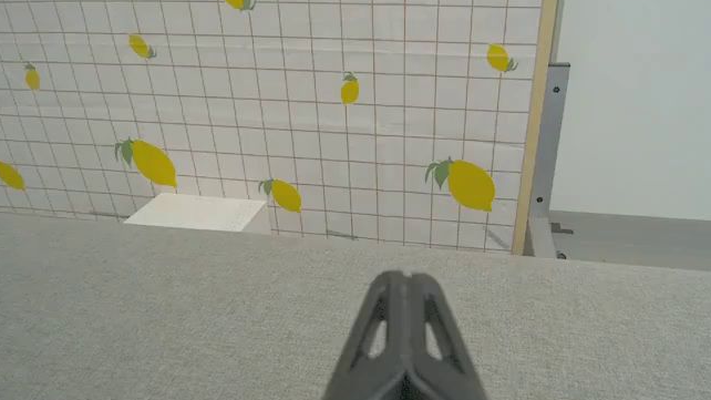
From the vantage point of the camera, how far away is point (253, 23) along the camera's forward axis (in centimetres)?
90.0

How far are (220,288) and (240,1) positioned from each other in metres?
0.629

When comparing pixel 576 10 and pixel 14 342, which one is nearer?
pixel 14 342

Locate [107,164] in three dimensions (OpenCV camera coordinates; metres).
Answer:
(-0.479, -0.067, 1.094)

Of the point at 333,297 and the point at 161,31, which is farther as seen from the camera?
the point at 161,31

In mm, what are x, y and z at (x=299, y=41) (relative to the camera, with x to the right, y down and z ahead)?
(-87, -250, 894)

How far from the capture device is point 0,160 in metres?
1.156

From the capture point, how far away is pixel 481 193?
0.925 meters

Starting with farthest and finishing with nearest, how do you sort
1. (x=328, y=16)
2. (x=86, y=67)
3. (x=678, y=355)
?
1. (x=86, y=67)
2. (x=328, y=16)
3. (x=678, y=355)

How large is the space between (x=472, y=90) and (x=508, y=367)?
2.042 ft

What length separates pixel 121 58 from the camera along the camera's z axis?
98.4 cm

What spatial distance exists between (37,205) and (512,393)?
1154 mm

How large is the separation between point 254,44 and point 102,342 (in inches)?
26.30

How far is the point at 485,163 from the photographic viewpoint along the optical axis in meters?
0.902

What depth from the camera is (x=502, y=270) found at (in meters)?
0.405

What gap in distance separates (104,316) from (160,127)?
28.25 inches

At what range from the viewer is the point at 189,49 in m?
0.945

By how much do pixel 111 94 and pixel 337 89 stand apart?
1.393ft

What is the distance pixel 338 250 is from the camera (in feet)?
1.448

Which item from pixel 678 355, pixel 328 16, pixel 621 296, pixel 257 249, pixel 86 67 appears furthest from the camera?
pixel 86 67

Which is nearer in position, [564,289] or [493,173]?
[564,289]

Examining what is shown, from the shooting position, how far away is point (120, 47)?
97.4cm

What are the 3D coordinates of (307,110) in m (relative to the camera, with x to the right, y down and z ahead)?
(-0.079, -0.150, 0.942)
